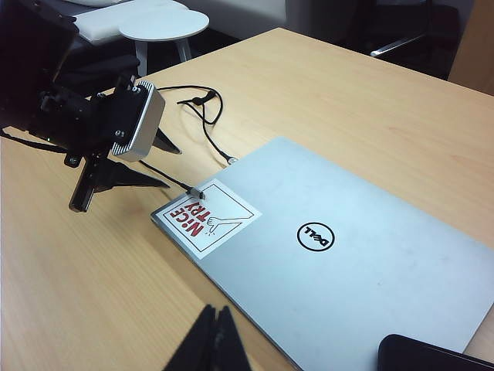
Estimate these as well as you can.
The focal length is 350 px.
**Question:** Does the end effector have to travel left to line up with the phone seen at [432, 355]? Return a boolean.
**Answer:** False

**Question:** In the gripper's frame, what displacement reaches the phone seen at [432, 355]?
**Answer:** Right: 0.148 m, down: 0.175 m, forward: 0.106 m

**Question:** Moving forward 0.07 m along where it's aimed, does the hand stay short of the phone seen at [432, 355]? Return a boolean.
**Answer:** True

